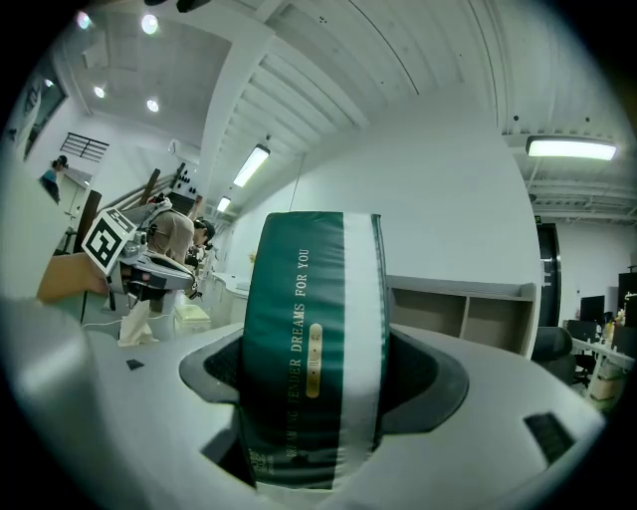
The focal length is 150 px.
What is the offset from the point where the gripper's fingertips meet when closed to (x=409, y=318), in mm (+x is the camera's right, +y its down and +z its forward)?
(444, 266, 518)

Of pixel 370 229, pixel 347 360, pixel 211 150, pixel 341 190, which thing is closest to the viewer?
pixel 347 360

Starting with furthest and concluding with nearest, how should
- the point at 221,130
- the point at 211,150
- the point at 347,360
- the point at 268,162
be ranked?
the point at 268,162 > the point at 211,150 > the point at 221,130 > the point at 347,360

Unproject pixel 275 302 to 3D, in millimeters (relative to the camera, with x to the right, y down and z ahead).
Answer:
(-27, 31, 88)

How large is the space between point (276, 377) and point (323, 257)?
0.08 m

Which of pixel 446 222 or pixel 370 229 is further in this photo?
pixel 446 222

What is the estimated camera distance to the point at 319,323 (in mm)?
82

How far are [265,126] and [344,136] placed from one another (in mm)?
1020

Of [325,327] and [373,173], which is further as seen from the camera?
[373,173]

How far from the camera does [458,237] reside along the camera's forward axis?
54.0 centimetres

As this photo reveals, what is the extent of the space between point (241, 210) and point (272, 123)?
10.857 feet

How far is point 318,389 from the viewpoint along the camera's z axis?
0.07 m

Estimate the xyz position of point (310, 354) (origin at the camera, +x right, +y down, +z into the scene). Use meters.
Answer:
(-0.005, 0.058, 0.076)

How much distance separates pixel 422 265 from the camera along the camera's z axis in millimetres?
643

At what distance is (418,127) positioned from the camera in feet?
2.49

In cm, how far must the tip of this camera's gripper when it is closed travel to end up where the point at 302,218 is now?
7.8

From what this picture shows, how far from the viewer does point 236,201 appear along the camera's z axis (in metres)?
3.88

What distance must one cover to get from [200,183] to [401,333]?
13.274 feet

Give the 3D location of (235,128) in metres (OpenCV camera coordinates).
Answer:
(-1.122, -1.657, 1.534)

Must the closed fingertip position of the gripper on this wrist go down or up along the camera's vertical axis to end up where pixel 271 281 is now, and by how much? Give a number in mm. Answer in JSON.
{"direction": "up", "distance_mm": 34}

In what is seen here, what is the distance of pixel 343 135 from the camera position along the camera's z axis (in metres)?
1.35

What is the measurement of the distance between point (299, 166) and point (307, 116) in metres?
0.71

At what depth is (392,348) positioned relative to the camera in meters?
0.08

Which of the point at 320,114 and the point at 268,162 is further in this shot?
the point at 268,162

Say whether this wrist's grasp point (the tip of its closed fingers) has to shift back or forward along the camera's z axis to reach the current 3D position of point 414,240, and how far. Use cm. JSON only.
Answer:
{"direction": "forward", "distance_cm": 59.0}

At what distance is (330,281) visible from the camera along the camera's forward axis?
0.09m

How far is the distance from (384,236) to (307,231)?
82.8 centimetres
